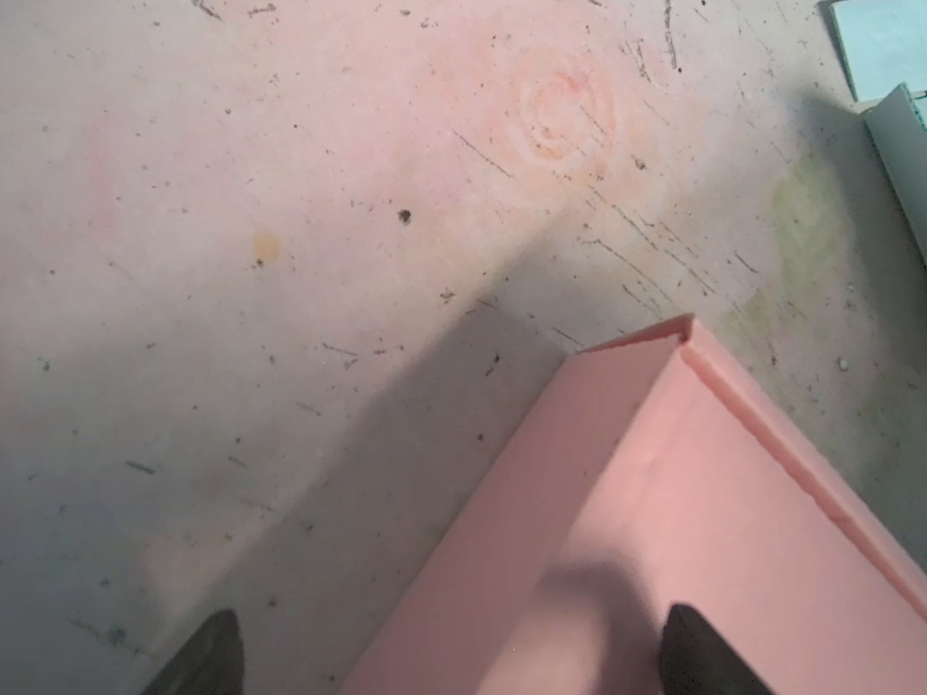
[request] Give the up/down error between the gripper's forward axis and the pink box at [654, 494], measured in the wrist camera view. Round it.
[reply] up by 1 cm
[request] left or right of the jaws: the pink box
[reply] right
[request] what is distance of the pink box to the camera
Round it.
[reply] approx. 10 cm
